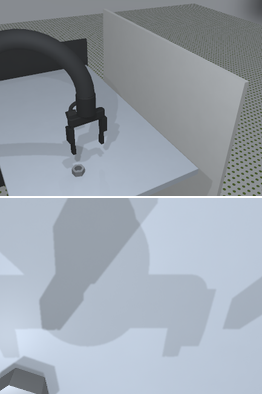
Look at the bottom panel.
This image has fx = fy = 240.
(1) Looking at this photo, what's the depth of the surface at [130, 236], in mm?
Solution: approximately 144 mm
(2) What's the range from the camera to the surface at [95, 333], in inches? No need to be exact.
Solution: approximately 6 in
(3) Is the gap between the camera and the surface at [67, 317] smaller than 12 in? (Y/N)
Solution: Y
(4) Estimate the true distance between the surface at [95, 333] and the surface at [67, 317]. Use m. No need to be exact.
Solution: approximately 0.02 m
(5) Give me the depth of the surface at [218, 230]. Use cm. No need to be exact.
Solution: approximately 15 cm
